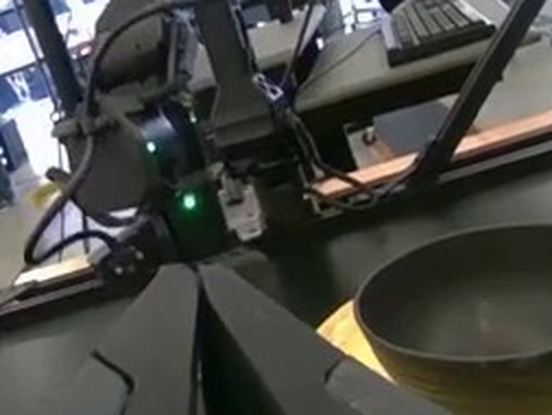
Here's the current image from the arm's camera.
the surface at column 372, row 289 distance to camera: 17 inches.
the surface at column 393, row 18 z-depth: 54 inches.
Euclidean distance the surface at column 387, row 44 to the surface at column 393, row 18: 9 inches.
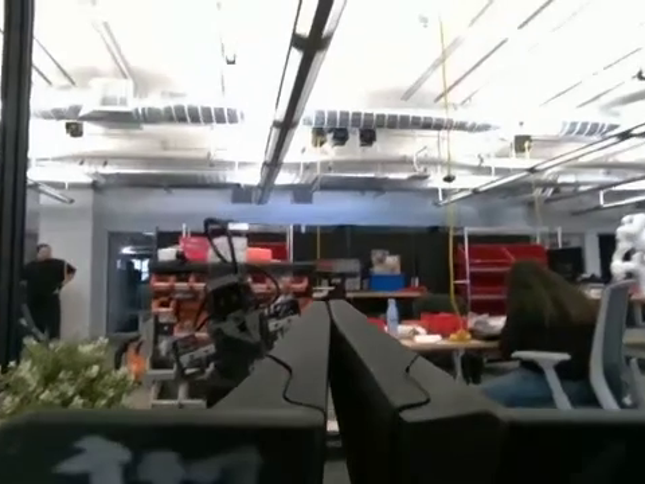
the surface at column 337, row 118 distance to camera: 147 inches.
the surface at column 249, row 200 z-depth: 172 inches.
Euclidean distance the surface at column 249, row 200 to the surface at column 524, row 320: 119 inches.
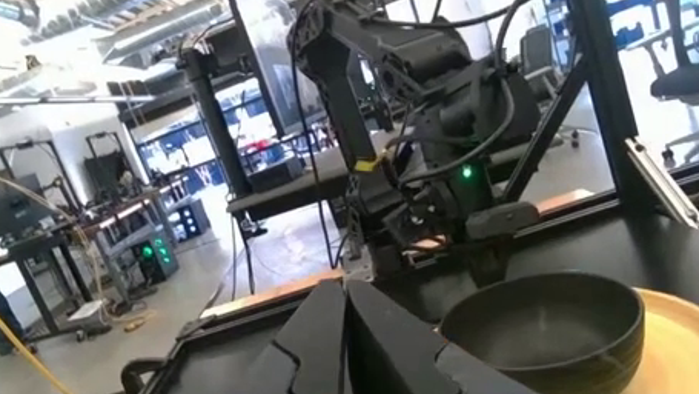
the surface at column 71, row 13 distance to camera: 157 inches.
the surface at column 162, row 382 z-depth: 27 inches.
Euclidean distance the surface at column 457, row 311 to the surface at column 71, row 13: 181 inches.
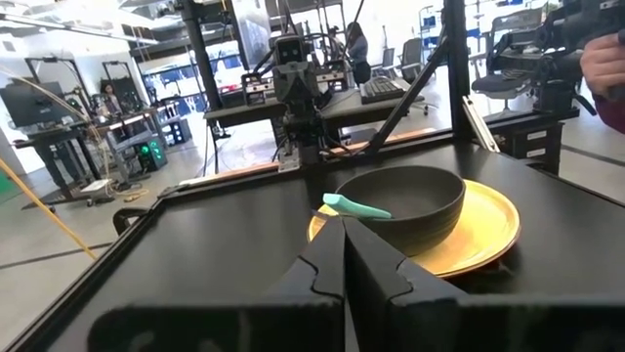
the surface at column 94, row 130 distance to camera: 149 inches.
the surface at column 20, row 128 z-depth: 138 inches.
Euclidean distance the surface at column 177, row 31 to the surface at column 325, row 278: 236 inches.
